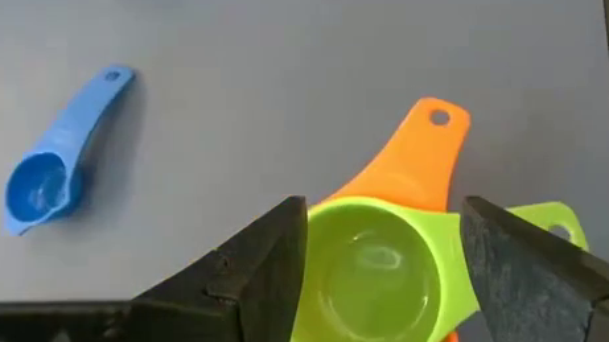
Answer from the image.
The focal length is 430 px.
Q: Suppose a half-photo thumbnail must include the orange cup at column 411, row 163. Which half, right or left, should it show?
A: right
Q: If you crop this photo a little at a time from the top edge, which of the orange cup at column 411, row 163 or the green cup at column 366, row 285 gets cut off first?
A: the orange cup
